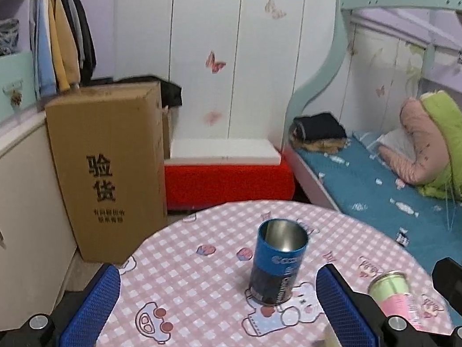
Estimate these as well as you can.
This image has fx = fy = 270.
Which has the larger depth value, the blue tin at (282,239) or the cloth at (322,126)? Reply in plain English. Of the blue tin at (282,239) and the cloth at (322,126), the one sitting further away is the cloth.
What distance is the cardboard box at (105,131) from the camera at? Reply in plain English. The estimated depth of the cardboard box at (105,131) from the camera is 95.1 cm.
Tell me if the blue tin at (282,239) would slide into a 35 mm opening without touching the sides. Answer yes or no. No
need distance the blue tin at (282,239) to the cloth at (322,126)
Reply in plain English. Straight-line distance, the blue tin at (282,239) to the cloth at (322,126): 140.9 cm.
